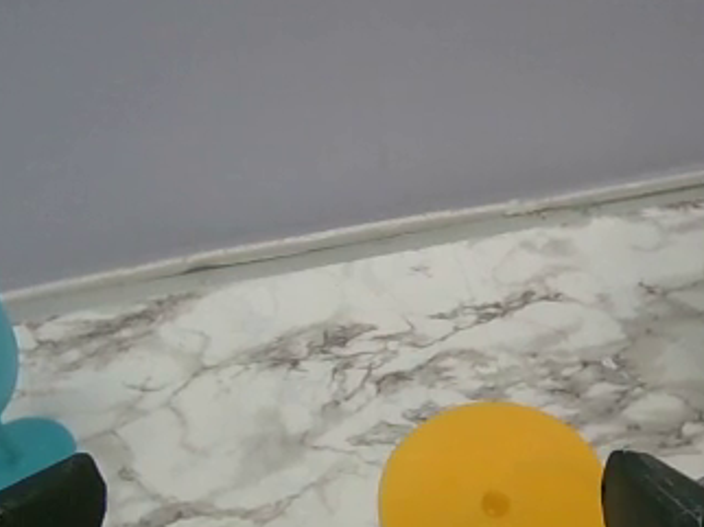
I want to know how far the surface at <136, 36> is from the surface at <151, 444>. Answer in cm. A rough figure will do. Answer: 27
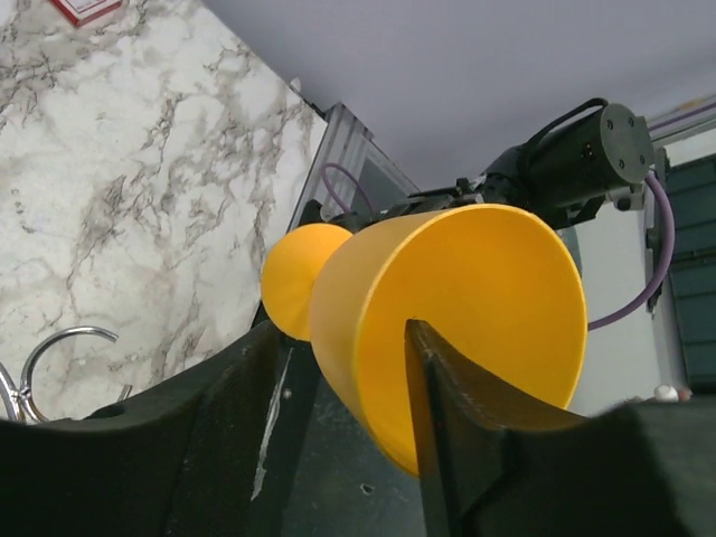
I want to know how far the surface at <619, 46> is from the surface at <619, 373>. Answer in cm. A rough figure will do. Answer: 189
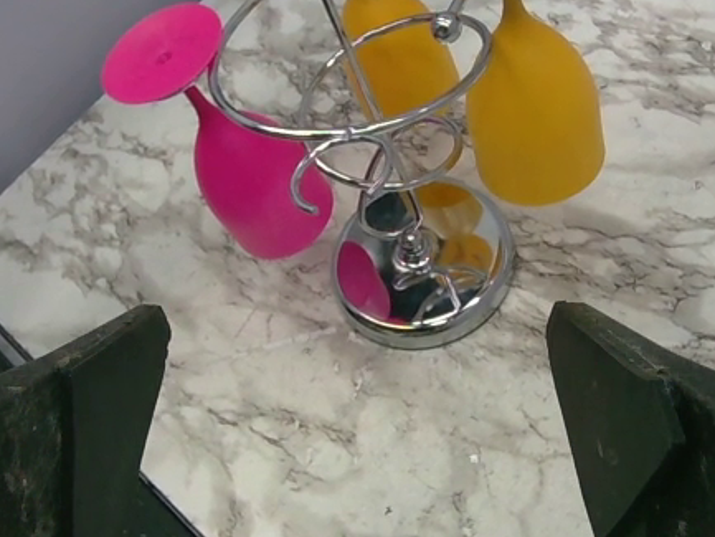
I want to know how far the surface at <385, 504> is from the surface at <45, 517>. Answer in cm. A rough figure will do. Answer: 37
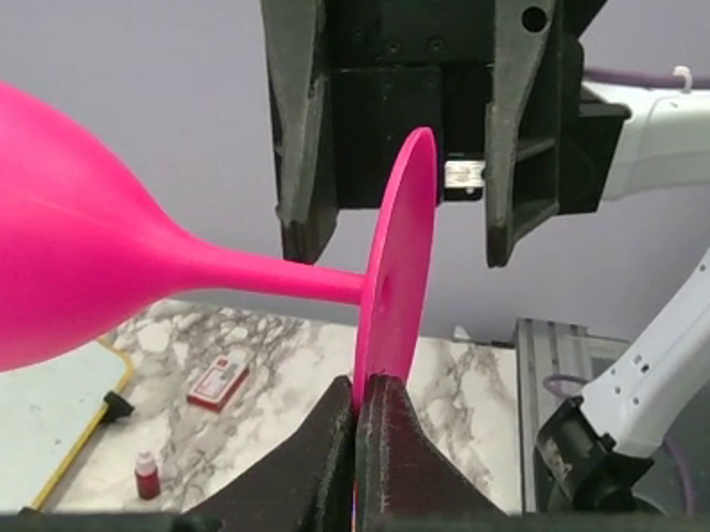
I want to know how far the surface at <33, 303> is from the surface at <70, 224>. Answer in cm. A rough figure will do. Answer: 2
